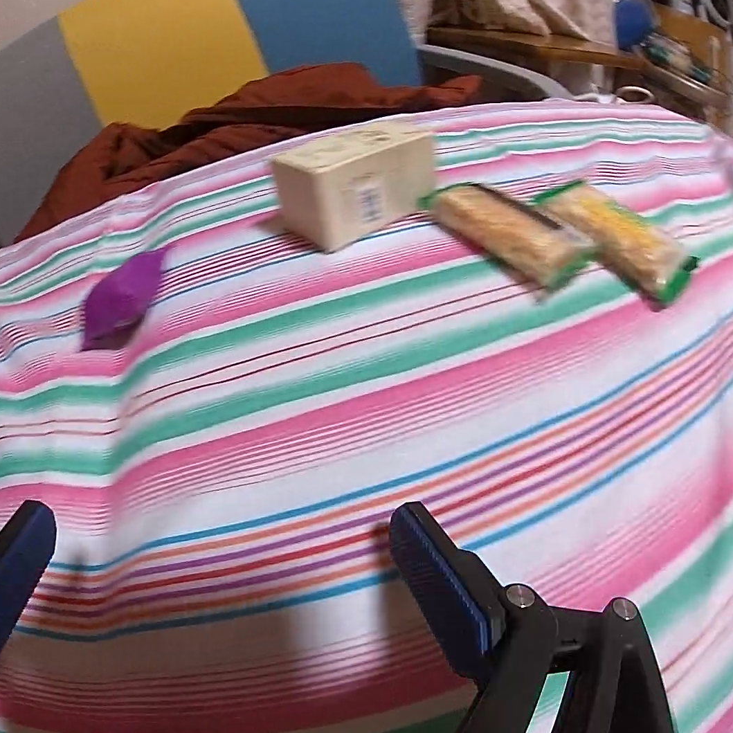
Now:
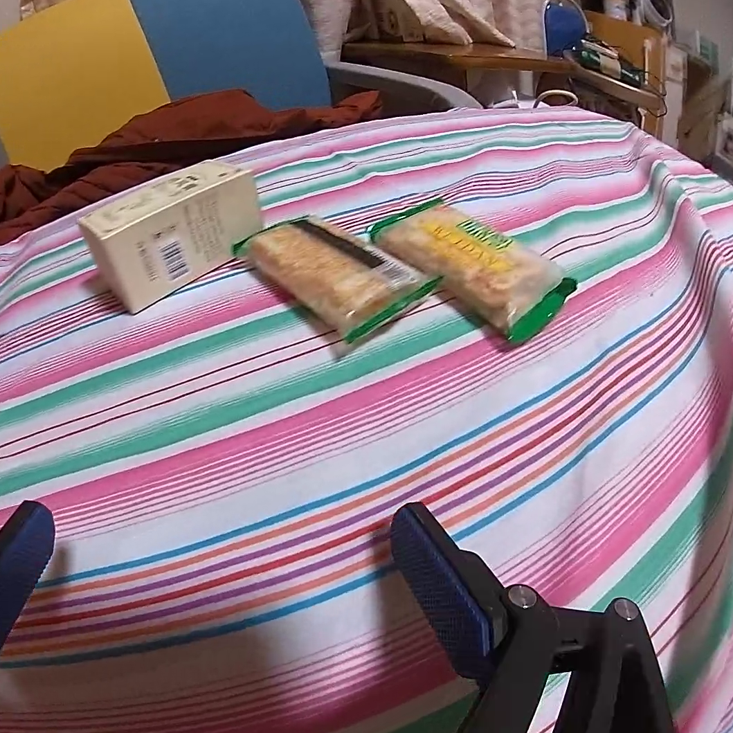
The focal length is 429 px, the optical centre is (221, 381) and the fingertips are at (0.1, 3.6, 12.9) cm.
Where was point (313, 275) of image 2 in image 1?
[509, 230]
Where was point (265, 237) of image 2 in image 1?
[450, 194]
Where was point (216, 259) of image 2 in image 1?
[401, 211]
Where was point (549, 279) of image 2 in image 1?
[680, 256]
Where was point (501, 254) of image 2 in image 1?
[643, 231]
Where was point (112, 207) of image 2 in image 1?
[303, 150]
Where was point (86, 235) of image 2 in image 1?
[280, 173]
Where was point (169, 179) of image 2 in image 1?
[350, 131]
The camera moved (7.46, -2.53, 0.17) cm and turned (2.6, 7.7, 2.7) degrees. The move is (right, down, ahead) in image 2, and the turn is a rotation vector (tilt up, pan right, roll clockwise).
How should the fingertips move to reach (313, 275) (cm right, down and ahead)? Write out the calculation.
Match in image 1: (509, 230)
Lens distortion: too large to triangulate
Depth ≈ 18.9 cm
Right of the camera ≈ 4.3 cm
Down from the camera ≈ -4.9 cm
Offset = (right, down, depth) − fingertips = (4.3, -4.9, 18.9) − (0.1, 3.6, 12.9) = (4.2, -8.5, 6.0) cm
Would the fingertips close on that exact spot? no
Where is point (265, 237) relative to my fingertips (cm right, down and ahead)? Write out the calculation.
Match in image 1: (450, 194)
Lens distortion: too large to triangulate
Depth ≈ 22.0 cm
Right of the camera ≈ 2.4 cm
Down from the camera ≈ -7.8 cm
Offset = (right, down, depth) − fingertips = (2.4, -7.8, 22.0) − (0.1, 3.6, 12.9) = (2.3, -11.4, 9.1) cm
Would the fingertips close on that exact spot? no
